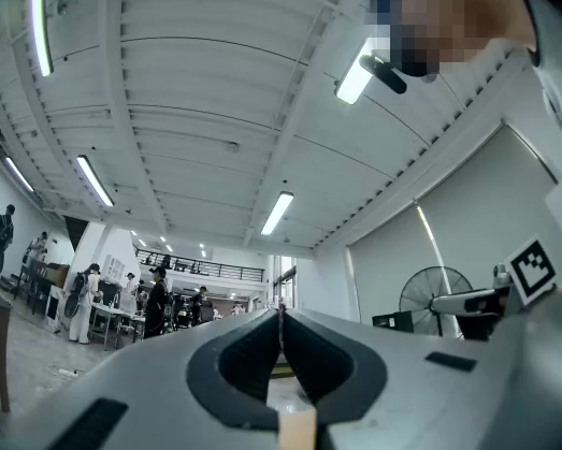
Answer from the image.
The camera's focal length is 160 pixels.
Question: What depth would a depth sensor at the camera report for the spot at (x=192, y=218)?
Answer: 10.4 feet

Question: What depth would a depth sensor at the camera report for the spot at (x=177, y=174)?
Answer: 7.0 feet

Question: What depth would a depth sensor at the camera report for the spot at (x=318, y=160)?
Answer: 6.6 feet

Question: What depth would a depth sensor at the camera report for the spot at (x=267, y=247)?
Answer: 13.1 feet

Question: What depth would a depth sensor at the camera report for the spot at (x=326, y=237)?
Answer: 12.8 feet

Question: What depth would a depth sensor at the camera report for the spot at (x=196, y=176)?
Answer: 7.3 feet

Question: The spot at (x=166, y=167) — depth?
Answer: 6.6 feet

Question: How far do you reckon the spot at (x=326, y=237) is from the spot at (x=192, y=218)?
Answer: 10.1 feet

